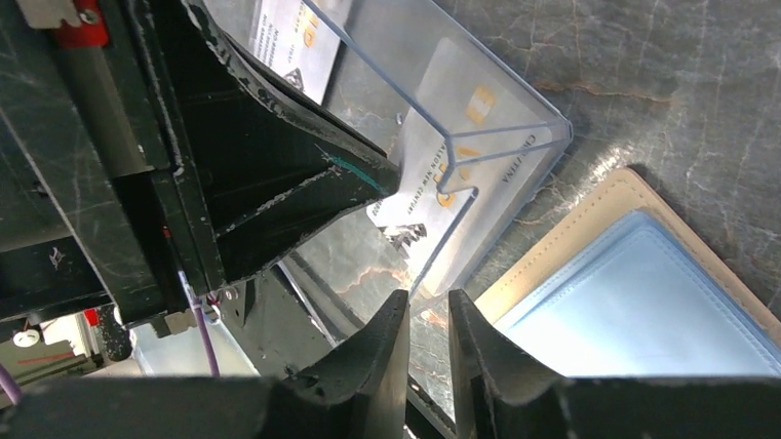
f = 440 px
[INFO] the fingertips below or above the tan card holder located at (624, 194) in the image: below
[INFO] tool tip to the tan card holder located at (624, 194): 7 centimeters
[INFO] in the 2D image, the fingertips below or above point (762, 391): above
